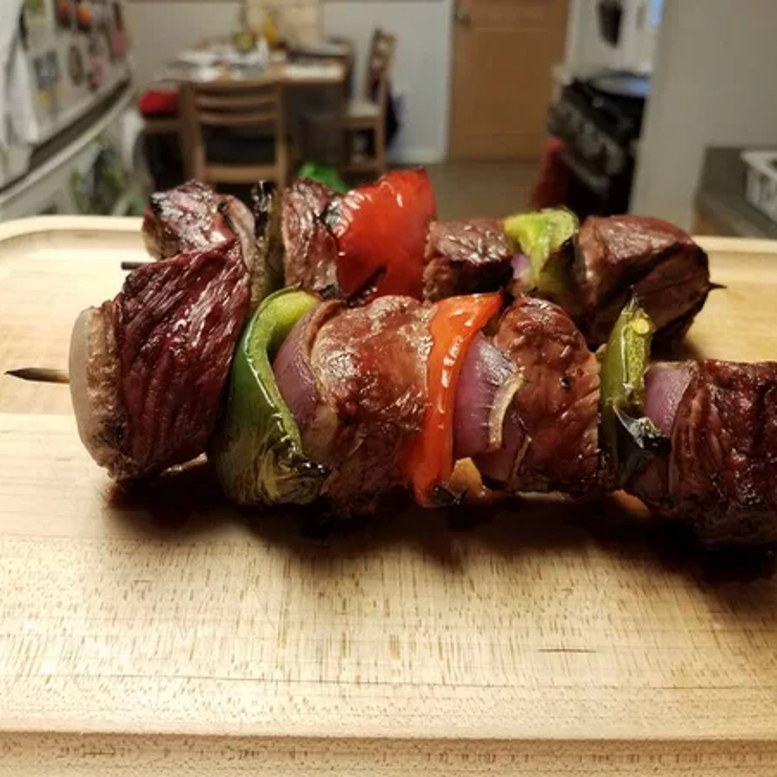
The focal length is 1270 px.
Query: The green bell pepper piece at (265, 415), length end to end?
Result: About 0.054 m
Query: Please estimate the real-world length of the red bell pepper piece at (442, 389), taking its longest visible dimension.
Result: About 0.055 m
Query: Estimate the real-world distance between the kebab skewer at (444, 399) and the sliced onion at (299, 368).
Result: About 0.037 m
